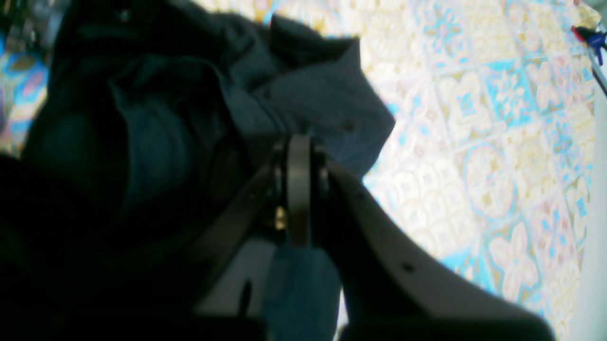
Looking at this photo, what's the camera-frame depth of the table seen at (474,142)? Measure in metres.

0.274 m

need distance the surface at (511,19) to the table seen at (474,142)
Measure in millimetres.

213 mm

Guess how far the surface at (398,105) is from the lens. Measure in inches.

9.5 in

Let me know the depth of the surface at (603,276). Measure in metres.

0.328 m

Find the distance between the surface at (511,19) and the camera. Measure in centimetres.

34.6 cm

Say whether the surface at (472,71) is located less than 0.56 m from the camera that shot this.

yes

